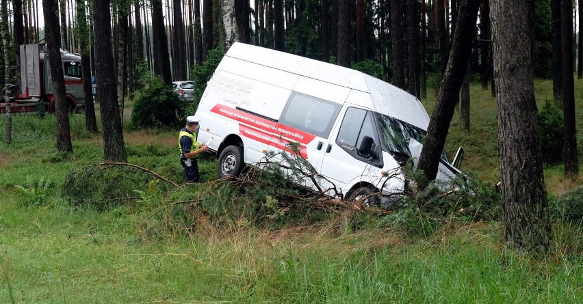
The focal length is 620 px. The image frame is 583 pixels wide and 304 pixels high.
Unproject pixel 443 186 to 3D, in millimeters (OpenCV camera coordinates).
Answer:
(2068, 465, 8461)

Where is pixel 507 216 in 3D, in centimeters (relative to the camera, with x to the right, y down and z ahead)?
(232, 69, 668)

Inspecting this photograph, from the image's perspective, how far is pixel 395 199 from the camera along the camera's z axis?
8773 millimetres

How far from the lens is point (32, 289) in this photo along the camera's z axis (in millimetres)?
6340

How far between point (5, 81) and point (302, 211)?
49.9 feet

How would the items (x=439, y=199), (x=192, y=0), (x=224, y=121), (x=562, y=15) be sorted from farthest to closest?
(x=192, y=0)
(x=562, y=15)
(x=224, y=121)
(x=439, y=199)

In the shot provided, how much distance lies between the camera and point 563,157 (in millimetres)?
18000

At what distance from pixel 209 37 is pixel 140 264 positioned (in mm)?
17124

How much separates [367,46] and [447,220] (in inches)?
1461

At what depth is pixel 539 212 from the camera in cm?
653

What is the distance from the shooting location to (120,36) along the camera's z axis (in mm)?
21500

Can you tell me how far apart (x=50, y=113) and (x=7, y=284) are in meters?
22.4

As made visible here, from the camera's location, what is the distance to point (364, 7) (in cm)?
3825

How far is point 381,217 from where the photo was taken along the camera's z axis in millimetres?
8008

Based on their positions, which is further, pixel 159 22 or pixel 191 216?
pixel 159 22

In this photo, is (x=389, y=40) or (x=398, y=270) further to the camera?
(x=389, y=40)

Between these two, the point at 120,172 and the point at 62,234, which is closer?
the point at 62,234

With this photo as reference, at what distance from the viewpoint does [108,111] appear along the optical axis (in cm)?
1313

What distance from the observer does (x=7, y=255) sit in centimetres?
760

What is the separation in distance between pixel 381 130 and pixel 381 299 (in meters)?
5.27

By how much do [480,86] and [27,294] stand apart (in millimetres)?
37678

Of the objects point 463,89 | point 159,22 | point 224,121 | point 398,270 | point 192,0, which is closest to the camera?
point 398,270

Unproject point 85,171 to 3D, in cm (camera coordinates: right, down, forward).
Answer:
(-345, 32, 1041)
